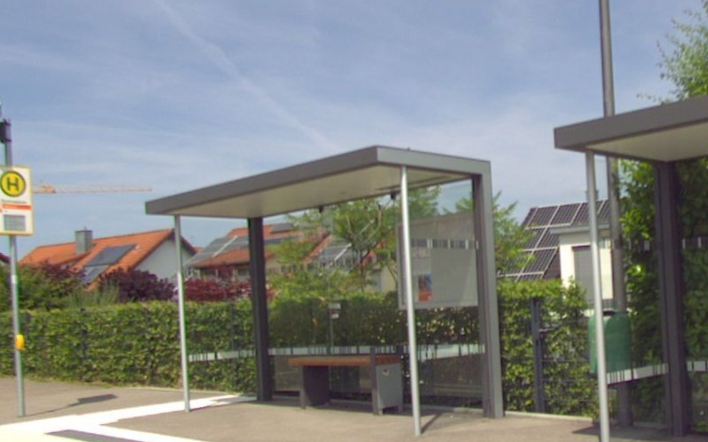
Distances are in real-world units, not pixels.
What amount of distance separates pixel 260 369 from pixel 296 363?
2625 millimetres

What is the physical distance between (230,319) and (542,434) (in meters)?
6.73

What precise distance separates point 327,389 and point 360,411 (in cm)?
62

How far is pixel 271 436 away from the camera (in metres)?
8.81

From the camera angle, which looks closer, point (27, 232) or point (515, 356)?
point (515, 356)

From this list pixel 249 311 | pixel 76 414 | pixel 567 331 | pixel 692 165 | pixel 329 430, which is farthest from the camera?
pixel 249 311

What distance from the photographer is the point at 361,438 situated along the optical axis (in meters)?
8.29

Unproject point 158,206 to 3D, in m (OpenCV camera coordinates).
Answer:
(-2.27, -0.14, 10.93)

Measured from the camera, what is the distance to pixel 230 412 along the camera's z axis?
11.0m

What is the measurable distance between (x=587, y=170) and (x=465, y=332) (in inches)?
166

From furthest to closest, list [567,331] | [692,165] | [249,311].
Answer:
1. [249,311]
2. [567,331]
3. [692,165]

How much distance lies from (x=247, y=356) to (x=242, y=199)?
105 inches

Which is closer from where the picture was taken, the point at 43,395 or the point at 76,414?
the point at 76,414

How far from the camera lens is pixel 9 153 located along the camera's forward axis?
12.1 meters

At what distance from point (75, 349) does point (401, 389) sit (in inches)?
383

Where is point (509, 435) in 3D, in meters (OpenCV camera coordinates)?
(1.41, 1.89, 7.83)

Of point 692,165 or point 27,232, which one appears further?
point 27,232

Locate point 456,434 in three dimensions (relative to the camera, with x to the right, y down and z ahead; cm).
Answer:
(96, 194, 811)

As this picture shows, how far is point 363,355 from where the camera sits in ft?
34.9

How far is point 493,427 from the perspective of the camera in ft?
27.8

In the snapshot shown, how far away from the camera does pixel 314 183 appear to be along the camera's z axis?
30.2 ft

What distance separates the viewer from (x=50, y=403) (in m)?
13.9

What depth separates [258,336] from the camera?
42.1 feet
